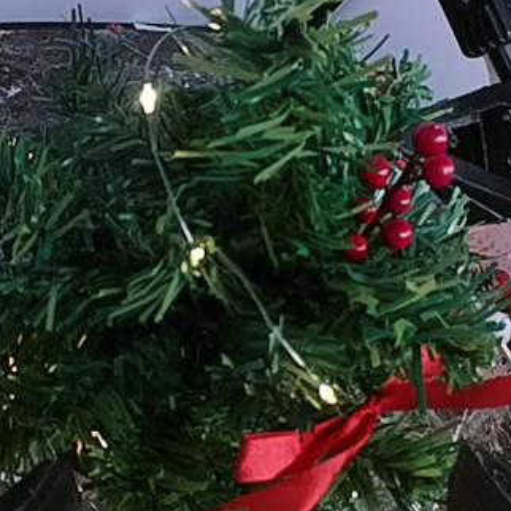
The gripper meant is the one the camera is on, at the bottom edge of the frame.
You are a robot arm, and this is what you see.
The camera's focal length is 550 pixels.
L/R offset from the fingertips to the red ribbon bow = right: 1 centimeter
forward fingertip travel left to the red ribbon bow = 3 centimeters
